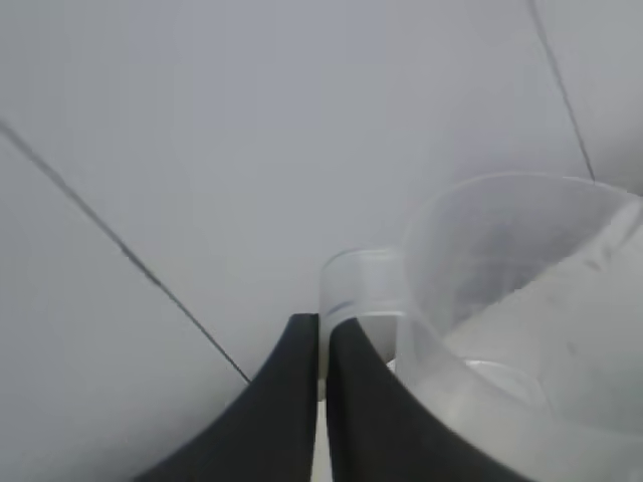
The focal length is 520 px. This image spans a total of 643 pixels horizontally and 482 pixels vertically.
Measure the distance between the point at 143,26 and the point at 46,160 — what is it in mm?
125

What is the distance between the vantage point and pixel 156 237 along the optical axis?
17.66 inches

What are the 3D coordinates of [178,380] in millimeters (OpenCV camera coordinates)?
(-149, 152, 518)

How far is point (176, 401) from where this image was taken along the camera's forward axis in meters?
0.527

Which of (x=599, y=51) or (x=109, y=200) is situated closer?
(x=109, y=200)

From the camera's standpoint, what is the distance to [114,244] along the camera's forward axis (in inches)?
17.35

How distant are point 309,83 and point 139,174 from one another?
159 mm

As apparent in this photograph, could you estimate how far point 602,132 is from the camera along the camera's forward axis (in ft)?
1.799

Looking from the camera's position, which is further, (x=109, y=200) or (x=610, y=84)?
(x=610, y=84)

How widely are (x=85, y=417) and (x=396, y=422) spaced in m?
0.520

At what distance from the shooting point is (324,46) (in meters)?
0.428

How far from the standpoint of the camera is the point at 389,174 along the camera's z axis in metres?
0.492

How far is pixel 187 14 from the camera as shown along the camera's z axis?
0.389 m

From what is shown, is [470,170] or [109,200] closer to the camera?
[109,200]

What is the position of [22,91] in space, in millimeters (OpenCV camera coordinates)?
(-219, -98, 376)

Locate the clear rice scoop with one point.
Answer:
(503, 300)

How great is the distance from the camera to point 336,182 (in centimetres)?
47.9

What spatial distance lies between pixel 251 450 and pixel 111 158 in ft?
1.275
